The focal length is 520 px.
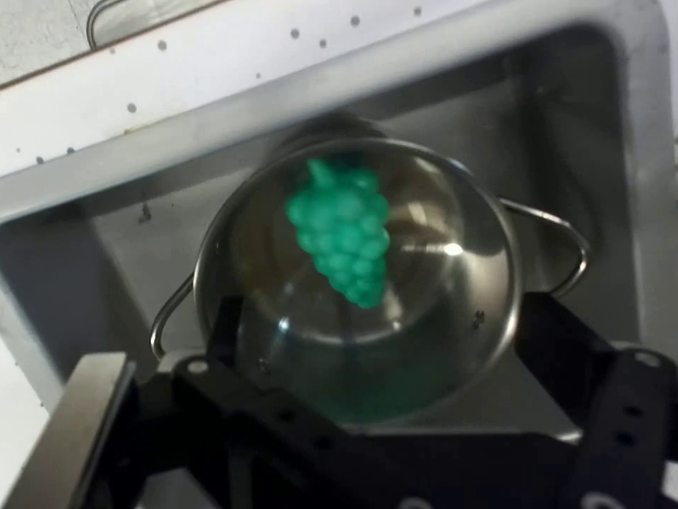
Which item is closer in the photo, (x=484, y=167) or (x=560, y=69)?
(x=560, y=69)

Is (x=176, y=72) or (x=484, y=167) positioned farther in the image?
(x=484, y=167)

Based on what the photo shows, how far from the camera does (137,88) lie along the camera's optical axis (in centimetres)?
17.5

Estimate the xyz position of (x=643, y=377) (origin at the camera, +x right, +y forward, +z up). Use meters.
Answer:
(0.064, 0.115, -0.026)

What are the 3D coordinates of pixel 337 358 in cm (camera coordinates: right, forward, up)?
(-0.1, 26.0, -5.2)

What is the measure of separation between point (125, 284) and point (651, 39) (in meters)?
0.25

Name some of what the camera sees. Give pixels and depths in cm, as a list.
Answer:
- sink (308, 80): 17.2 cm
- silver pot (510, 268): 20.9 cm

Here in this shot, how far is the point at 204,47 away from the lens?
0.17 meters

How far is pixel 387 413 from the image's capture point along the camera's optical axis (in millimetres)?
232

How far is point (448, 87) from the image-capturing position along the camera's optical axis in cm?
23.3

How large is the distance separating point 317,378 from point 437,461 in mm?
164

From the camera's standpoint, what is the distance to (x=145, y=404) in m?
0.11

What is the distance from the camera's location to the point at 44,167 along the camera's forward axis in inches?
7.24

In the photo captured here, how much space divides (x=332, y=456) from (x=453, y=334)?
16.8cm

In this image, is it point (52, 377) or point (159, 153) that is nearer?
point (159, 153)

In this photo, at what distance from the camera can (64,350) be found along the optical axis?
0.760 feet

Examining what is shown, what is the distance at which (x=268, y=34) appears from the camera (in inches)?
6.67

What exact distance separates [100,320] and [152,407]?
171 millimetres
